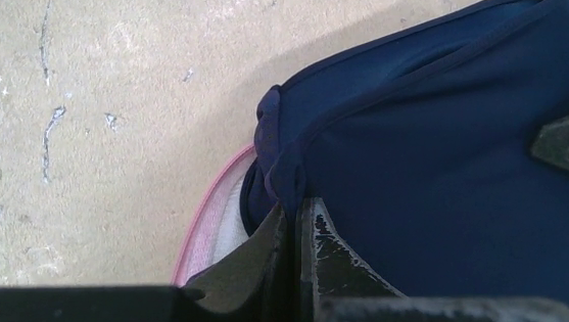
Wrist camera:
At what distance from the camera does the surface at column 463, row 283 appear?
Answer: roughly 15.9 cm
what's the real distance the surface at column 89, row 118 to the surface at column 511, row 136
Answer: roughly 16.8 cm
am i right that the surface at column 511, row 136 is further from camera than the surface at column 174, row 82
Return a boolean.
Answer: false
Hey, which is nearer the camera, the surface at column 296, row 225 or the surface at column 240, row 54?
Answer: the surface at column 296, row 225
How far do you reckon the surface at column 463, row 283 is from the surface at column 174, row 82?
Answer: roughly 14.5 cm
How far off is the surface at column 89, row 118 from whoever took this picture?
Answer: roughly 18.7 cm
